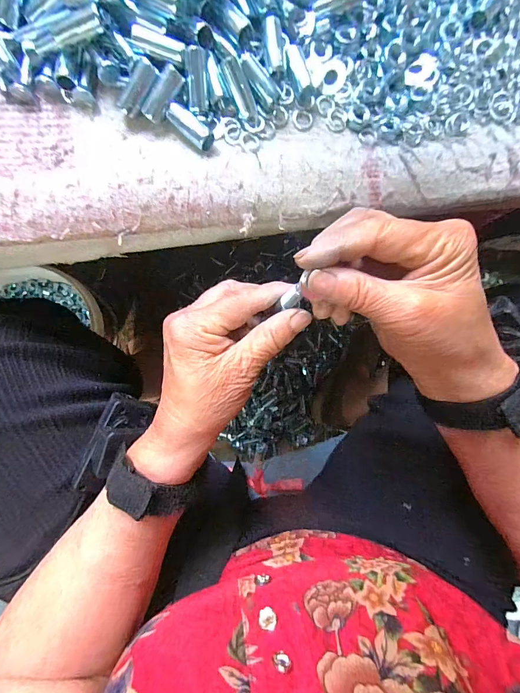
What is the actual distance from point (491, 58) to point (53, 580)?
467 millimetres

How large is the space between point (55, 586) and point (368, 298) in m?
0.253

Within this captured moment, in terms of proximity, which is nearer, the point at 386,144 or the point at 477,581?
the point at 386,144

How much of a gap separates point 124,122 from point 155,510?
0.254 meters

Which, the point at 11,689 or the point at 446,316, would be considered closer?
the point at 446,316

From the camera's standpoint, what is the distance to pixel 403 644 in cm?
18.7

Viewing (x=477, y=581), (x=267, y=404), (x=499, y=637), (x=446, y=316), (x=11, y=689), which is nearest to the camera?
(x=446, y=316)

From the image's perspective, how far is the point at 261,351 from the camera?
0.670 ft

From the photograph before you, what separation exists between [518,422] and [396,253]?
0.113 metres

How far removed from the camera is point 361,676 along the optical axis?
0.598 feet

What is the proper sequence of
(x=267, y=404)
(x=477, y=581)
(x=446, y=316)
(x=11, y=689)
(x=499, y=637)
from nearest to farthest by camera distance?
(x=446, y=316), (x=11, y=689), (x=499, y=637), (x=477, y=581), (x=267, y=404)

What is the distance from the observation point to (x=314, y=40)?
9.34 inches

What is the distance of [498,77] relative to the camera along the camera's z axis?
0.251 m

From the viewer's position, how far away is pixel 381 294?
6.67 inches

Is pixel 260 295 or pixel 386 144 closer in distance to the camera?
pixel 260 295

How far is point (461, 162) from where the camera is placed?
0.249 metres

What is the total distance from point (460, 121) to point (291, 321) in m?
0.205

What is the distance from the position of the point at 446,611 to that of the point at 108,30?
1.389 feet

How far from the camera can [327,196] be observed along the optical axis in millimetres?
240

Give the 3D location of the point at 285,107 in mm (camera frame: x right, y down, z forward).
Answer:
(18, -171, 240)

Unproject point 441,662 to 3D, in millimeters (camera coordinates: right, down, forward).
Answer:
(94, 164, 175)

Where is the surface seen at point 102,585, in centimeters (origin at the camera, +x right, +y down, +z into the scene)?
(-9.8, 14.8, 20.8)

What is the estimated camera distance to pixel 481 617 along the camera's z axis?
0.723 ft
